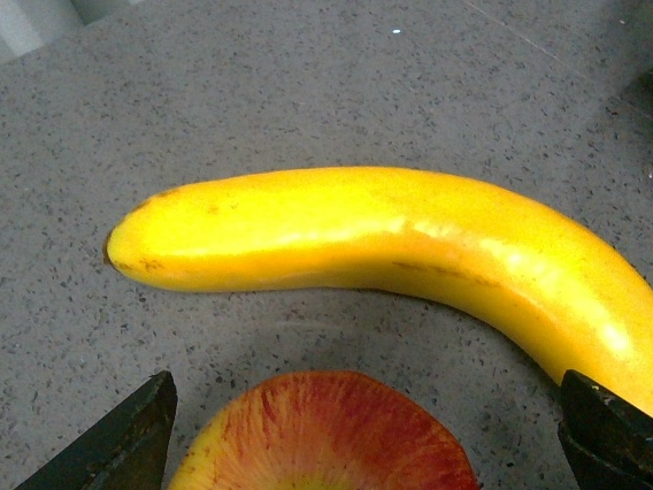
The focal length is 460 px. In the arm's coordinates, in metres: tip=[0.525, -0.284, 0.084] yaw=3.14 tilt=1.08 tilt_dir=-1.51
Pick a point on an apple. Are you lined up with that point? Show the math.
Apple: pixel (330, 473)
Spot straight below the gripper: (357, 379)
Error right in the picture: about -0.006 m
Error up in the picture: about -0.021 m
Picture right, in the arm's axes = (cos(yaw), sin(yaw)) = (cos(3.14), sin(3.14)) = (-1.000, 0.002)
Picture up, in the arm's axes = (-sin(yaw), cos(yaw)) = (-0.002, -1.000)
Move = error right * picture right + error up * picture up = -0.006 * (-1.000, 0.002) + (-0.021) * (-0.002, -1.000) = (0.006, 0.021) m
Goal = tip + move = (0.525, -0.284) + (0.006, 0.021) = (0.531, -0.263) m
Distance to move = sqrt(0.006^2 + 0.021^2) = 0.022 m
Lined up (within 0.02 m)? 0.022 >= 0.02, so no
